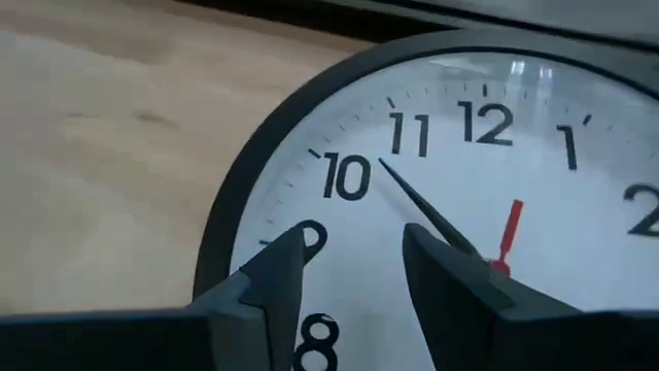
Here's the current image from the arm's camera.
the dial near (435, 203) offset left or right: right by 3.4 centimeters
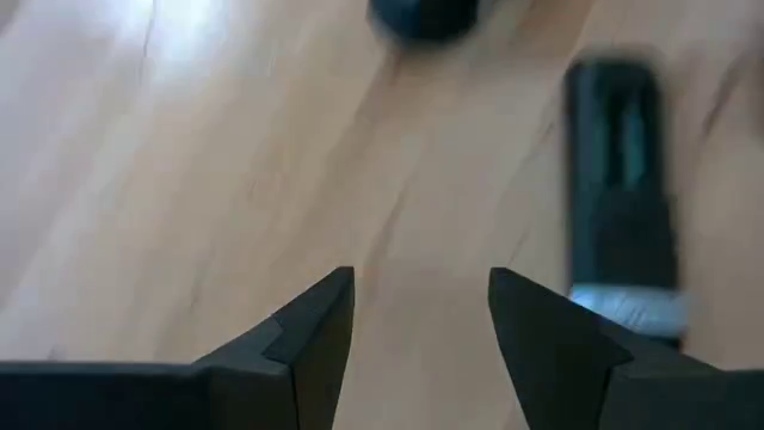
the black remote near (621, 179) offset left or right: right by 9.0 centimeters
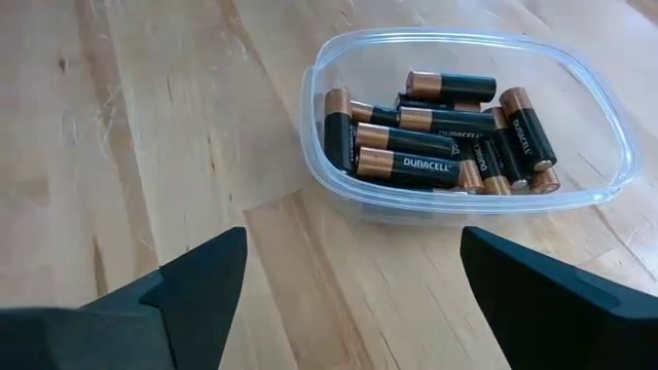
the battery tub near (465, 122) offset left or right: right by 6.1 centimeters
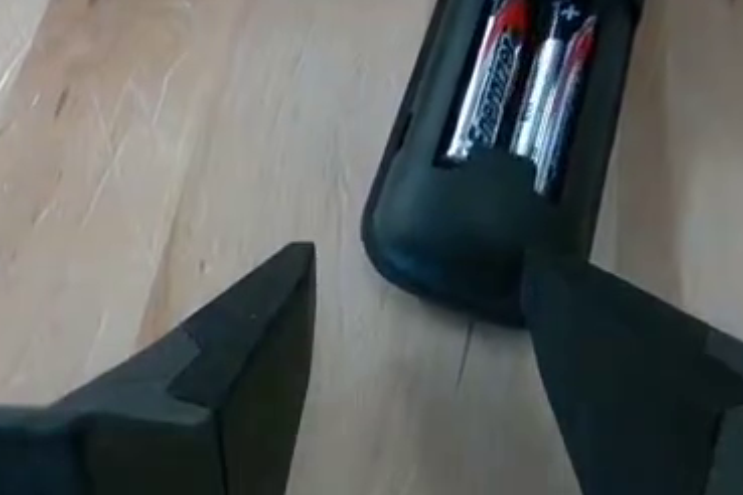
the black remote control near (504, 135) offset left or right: right by 1.7 centimeters
